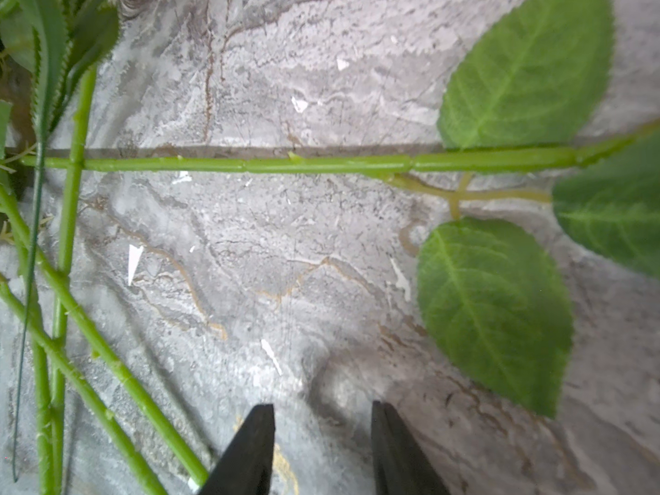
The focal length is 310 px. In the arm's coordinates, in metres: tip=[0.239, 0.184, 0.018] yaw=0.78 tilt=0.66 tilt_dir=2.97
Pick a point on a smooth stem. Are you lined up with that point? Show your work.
Smooth stem: at (139, 467)
Where the gripper would land if lowered vertically: (340, 405)
Offset right in the image ≈ -0.081 m
Offset up in the image ≈ -0.032 m
Image right, in the arm's axes = (cos(yaw), sin(yaw)) = (cos(0.78), sin(0.78)) = (0.711, 0.703)
Image up, in the arm's axes = (-sin(yaw), cos(yaw)) = (-0.703, 0.711)
Move = offset right * image right + offset up * image up = -0.081 * (0.711, 0.703) + (-0.032) * (-0.703, 0.711) = (-0.035, -0.080) m
New position = tip + move = (0.239, 0.184) + (-0.035, -0.080) = (0.204, 0.104) m
Length of the move = sqrt((-0.035)^2 + (-0.080)^2) = 0.087 m
Lined up (within 0.02 m)? 0.087 >= 0.02, so no
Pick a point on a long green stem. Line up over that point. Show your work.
Long green stem: at (8, 207)
Where the gripper would land if lowered vertically: (340, 405)
Offset right in the image ≈ -0.174 m
Offset up in the image ≈ 0.071 m
Image right, in the arm's axes = (cos(yaw), sin(yaw)) = (cos(0.78), sin(0.78)) = (0.711, 0.703)
Image up, in the arm's axes = (-sin(yaw), cos(yaw)) = (-0.703, 0.711)
Move = offset right * image right + offset up * image up = -0.174 * (0.711, 0.703) + 0.071 * (-0.703, 0.711) = (-0.174, -0.072) m
New position = tip + move = (0.239, 0.184) + (-0.174, -0.072) = (0.065, 0.112) m
Length of the move = sqrt((-0.174)^2 + (-0.072)^2) = 0.188 m
Lined up to begin with (within 0.02 m)? 0.188 >= 0.02, so no
